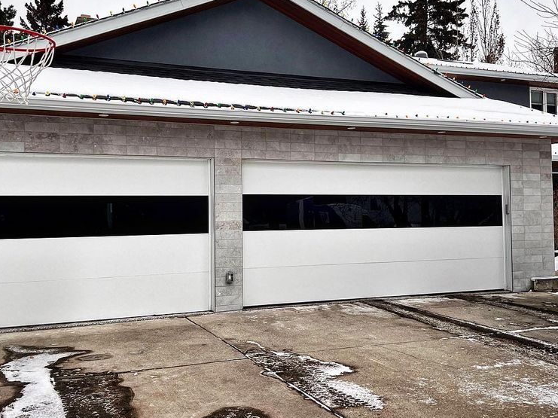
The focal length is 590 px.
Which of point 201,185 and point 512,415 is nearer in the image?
point 512,415

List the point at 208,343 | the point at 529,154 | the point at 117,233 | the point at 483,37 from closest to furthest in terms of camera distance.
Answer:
the point at 208,343 → the point at 117,233 → the point at 529,154 → the point at 483,37

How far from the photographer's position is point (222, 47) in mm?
10300

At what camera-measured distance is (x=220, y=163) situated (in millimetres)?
8902

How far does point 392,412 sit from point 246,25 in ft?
25.4

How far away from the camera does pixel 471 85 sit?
17.9m

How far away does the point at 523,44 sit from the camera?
8230 mm

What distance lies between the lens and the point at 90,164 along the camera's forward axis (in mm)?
8284

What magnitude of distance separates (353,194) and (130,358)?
497 cm

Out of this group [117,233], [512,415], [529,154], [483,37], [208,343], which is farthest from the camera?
[483,37]

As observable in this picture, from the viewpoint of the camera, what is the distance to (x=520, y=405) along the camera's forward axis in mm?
4766

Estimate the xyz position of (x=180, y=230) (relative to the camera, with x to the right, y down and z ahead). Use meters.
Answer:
(-1.48, 0.32, 8.79)

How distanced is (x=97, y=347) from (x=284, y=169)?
409 cm

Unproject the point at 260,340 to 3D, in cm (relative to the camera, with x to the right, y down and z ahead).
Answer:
(-23, 157, 709)

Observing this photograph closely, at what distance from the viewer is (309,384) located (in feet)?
17.4

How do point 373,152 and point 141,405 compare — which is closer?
point 141,405

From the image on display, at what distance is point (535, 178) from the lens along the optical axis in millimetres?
10952

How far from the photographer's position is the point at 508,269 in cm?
1084

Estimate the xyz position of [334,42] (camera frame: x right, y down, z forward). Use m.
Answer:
(1.06, -3.17, 11.12)

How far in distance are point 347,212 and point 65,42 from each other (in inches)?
205

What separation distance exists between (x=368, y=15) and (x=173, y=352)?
117 feet

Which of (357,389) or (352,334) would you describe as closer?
(357,389)

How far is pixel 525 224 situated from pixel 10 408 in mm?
9196
